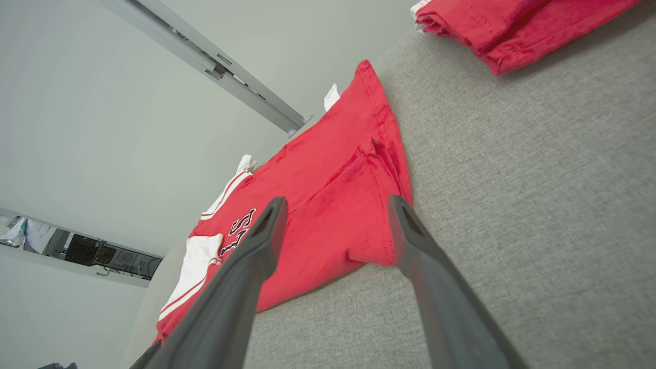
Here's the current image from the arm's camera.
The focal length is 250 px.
- Compare the depth of the surface at (x=581, y=72) and the surface at (x=523, y=314). Which is farther?
- The surface at (x=581, y=72).
- Need the closer of the surface at (x=329, y=120) and the surface at (x=172, y=52) to the camera.
- The surface at (x=329, y=120).
- Depth to the surface at (x=240, y=343), please. Use cm. Don't use digits.
- Six centimetres.
- Give the depth of the surface at (x=393, y=70) relative to the camera. Use cm. Don't use digits.
- Twenty-nine centimetres.
- Find the real distance, not the image one, between the surface at (x=329, y=120) and the surface at (x=196, y=126). Use cm. Don't use digits.
- Fifty-eight centimetres.
- Where along the depth axis is the surface at (x=196, y=126), counting from the camera in cm? Don't use digits.
- Seventy-four centimetres.
- What's the distance between the surface at (x=393, y=70) and the surface at (x=240, y=343) in cm? Don't use digits.
- Thirty centimetres.
